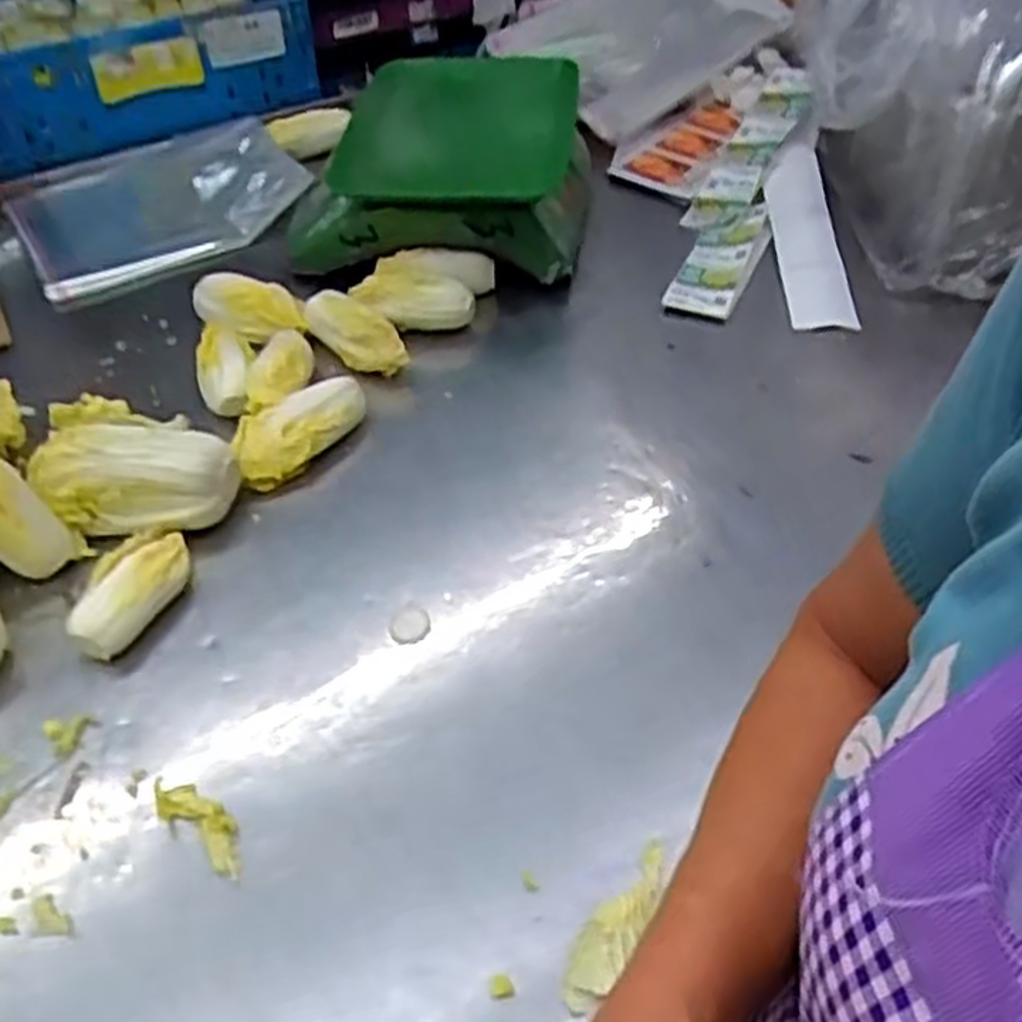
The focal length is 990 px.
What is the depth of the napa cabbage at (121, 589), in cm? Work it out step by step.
Edges: (181, 532), (76, 643)
Real size ≈ 10.9 cm
Size in the image = sqrt((181 - 76)^2 + (643 - 532)^2) = 153 px
Distance = focal length * real size / size in the image = 990 * 10.9 / 153 = 70.5 cm
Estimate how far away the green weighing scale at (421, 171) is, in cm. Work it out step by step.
Edges: (294, 210), (589, 210)
Real size ≈ 29.4 cm
Size in the image = 589 - 294 = 295 px
Distance = focal length * real size / size in the image = 990 * 29.4 / 295 = 98.7 cm
